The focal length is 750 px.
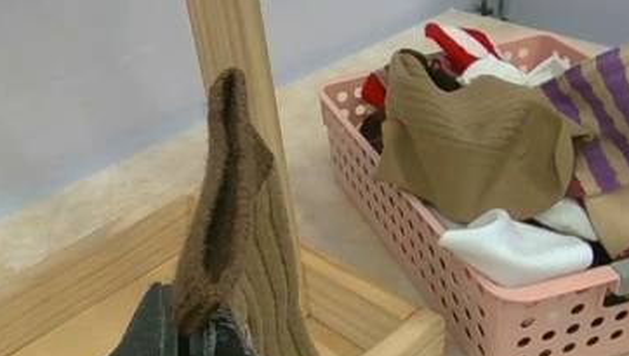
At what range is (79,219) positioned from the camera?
2.083ft

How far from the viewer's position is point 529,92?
1.567ft

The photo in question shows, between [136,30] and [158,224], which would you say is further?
[136,30]

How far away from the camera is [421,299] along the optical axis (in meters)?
0.515

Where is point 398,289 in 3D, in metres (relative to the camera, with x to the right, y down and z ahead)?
(0.055, 0.077, 0.529)

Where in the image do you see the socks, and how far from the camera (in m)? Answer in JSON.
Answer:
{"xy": [551, 131], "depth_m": 0.459}

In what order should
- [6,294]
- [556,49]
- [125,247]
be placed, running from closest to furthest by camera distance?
[6,294], [125,247], [556,49]

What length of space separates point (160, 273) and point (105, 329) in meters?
0.068

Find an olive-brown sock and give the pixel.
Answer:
(244,228)

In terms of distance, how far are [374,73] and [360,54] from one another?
24.0 centimetres

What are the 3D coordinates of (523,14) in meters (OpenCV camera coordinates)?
(0.252, -0.201, 0.993)

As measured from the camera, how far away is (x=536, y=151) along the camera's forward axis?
46.1 cm

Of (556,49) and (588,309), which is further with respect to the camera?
(556,49)

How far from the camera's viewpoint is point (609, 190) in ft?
1.585

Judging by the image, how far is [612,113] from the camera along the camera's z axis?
1.524 ft

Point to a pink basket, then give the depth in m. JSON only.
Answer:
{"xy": [570, 315], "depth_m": 0.427}

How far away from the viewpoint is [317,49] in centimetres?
85.8

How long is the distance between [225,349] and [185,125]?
679mm

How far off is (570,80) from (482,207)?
0.097 metres

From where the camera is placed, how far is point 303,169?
2.226 feet
